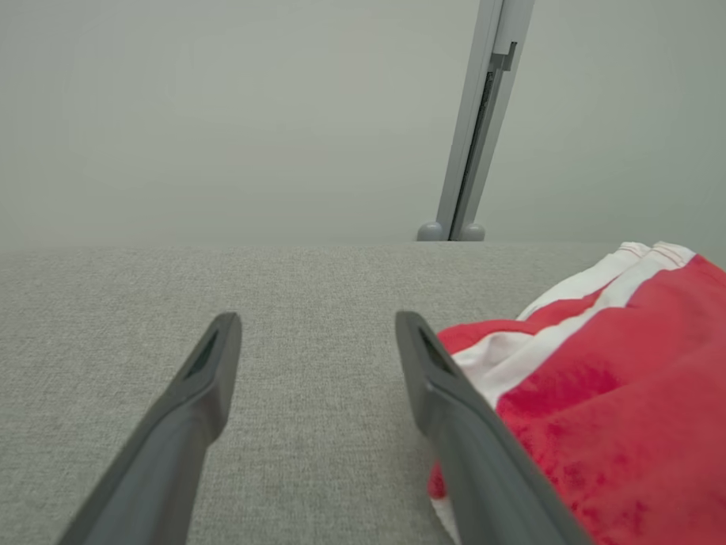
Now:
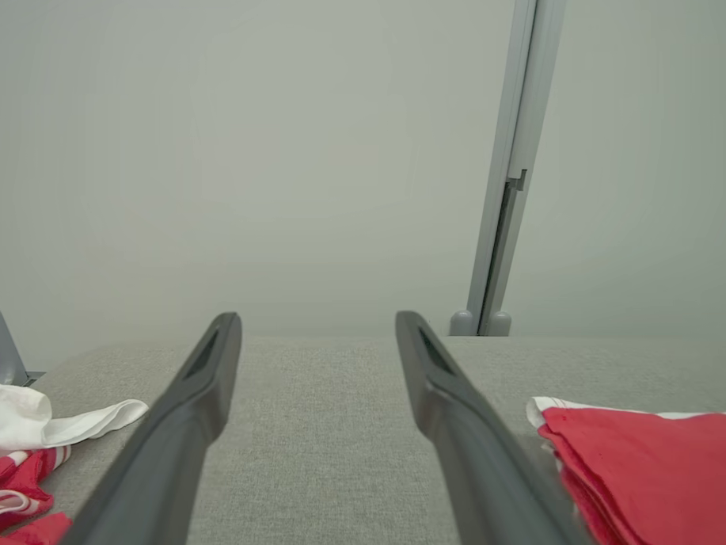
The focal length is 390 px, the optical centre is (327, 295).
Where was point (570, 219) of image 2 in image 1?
[560, 111]
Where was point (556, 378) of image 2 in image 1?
[554, 284]
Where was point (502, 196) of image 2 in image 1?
[484, 82]
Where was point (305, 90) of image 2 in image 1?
out of view
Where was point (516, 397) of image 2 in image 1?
[505, 306]
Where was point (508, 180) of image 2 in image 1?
[493, 58]
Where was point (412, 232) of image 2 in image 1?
[376, 123]
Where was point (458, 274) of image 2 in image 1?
[428, 178]
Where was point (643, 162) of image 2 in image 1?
[650, 41]
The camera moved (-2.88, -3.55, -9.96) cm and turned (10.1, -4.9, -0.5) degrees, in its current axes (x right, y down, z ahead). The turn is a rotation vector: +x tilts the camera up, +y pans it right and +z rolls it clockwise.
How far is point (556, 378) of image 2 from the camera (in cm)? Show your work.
Same point in image 1: (554, 284)
Lens distortion: small
With the camera's turn undone = (554, 284) rotated by (-10.1, 4.9, 0.5) degrees = (604, 357)
Parallax in x = 604 - 556 = 48 px
Pixels from centre = 604 - 327 = 277 px
Depth = (focal length · move right - pixels from centre · move ahead) / parallax = (390 · (-2.88) - 277 · (-9.96)) / 48 = (-1123.2 - (-2758.92)) / 48 = 1635.72 / 48 = 34.1 cm
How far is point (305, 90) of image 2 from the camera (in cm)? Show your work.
Same point in image 1: out of view, so can't triangulate
Depth by eye ≈ 60.5 cm
